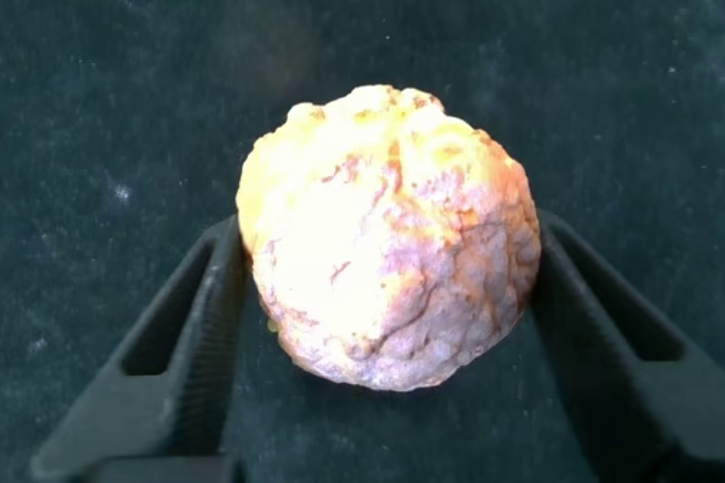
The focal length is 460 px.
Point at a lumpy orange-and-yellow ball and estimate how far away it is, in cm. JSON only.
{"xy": [387, 208], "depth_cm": 8.8}
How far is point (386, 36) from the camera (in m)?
0.157
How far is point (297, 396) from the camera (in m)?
0.146
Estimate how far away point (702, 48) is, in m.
0.173
